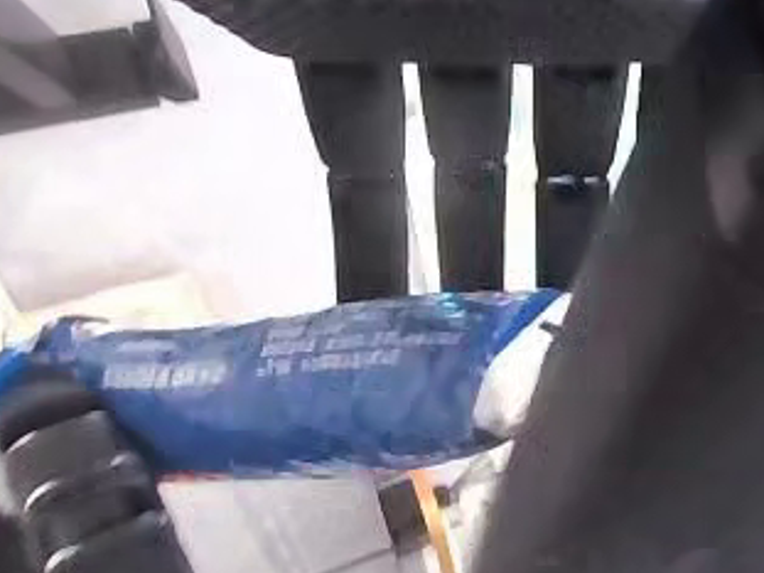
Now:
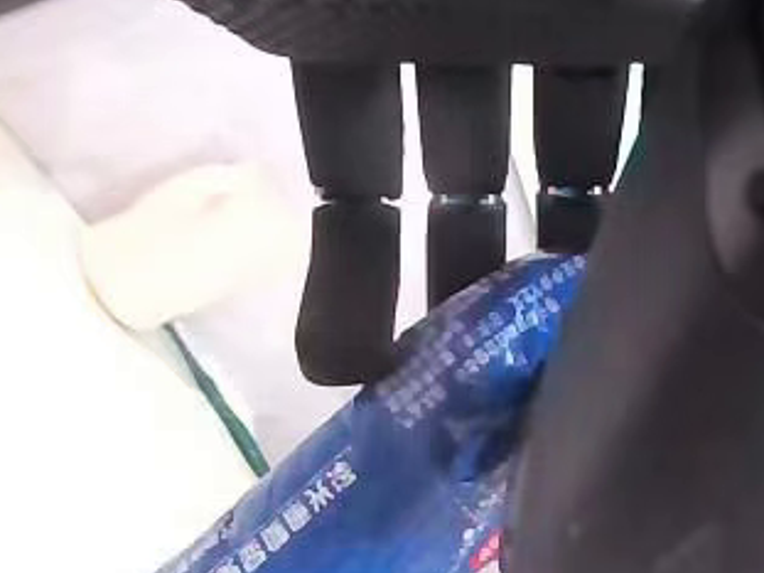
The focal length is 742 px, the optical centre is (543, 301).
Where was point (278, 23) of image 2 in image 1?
on the gripper
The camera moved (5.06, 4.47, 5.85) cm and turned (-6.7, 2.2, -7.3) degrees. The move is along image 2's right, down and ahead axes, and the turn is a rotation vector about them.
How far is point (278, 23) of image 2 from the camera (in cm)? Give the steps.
Same point in image 1: it moves with the camera, so can't triangulate
Depth ≈ 4.9 cm
